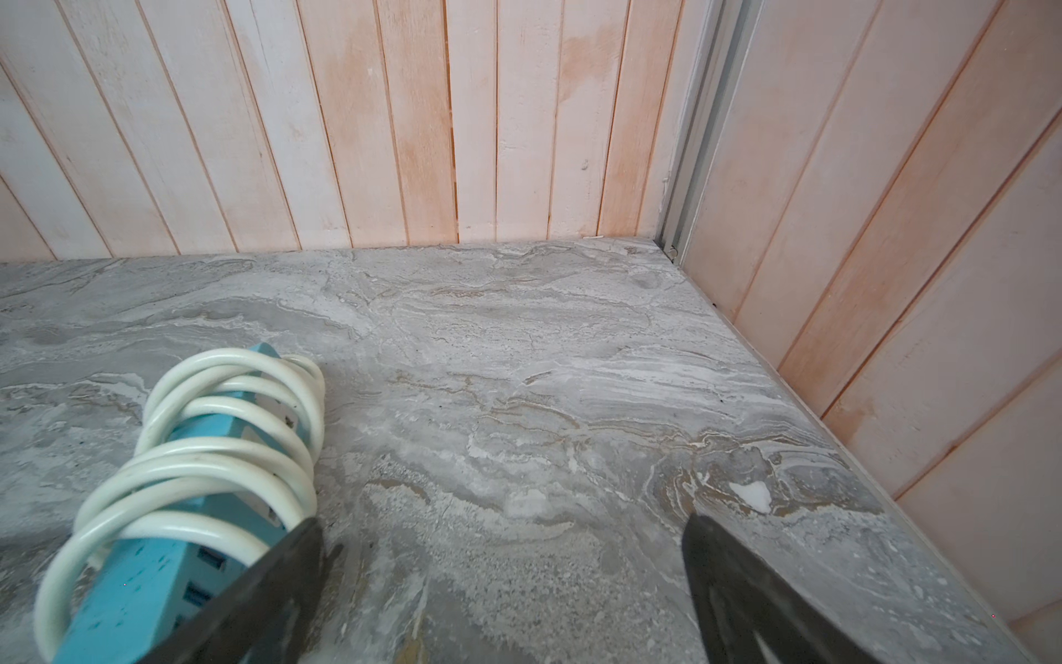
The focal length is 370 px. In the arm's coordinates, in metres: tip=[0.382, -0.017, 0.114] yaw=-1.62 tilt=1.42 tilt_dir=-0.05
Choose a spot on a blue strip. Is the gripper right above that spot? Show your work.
Blue strip: at (143, 586)
Going straight down, the gripper lands: below the picture
Offset right in the picture ≈ -0.116 m
Offset up in the picture ≈ 0.002 m
Picture right, in the arm's axes = (cos(yaw), sin(yaw)) = (cos(-1.62), sin(-1.62)) = (-0.049, -0.999)
Picture up, in the arm's axes = (-sin(yaw), cos(yaw)) = (0.999, -0.049)
Move = offset right · picture right + offset up · picture up = -0.116 · (-0.049, -0.999) + 0.002 · (0.999, -0.049) = (0.008, 0.116) m
New position = tip + move = (0.382, -0.017) + (0.008, 0.116) = (0.390, 0.099) m
Length of the move = √(0.008² + 0.116²) = 0.116 m
Lined up (within 0.02 m)? 0.116 ≥ 0.02, so no
